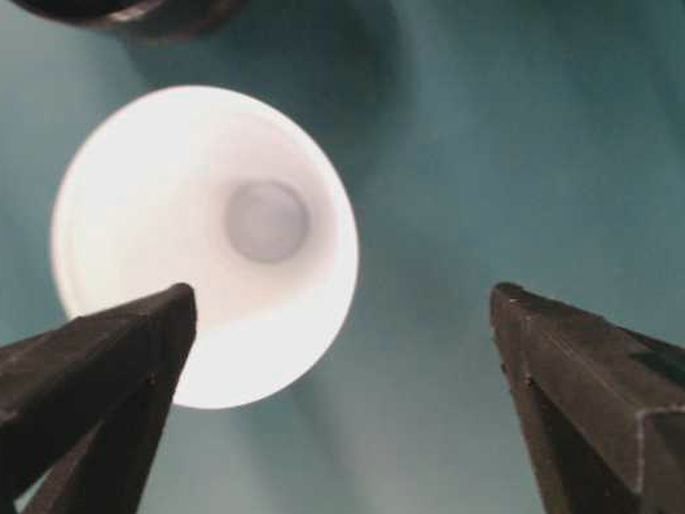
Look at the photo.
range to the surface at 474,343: 0.273 m.
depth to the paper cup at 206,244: 0.273 m.
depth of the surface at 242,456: 0.288 m.
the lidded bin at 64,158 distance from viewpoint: No lidded bin in view.
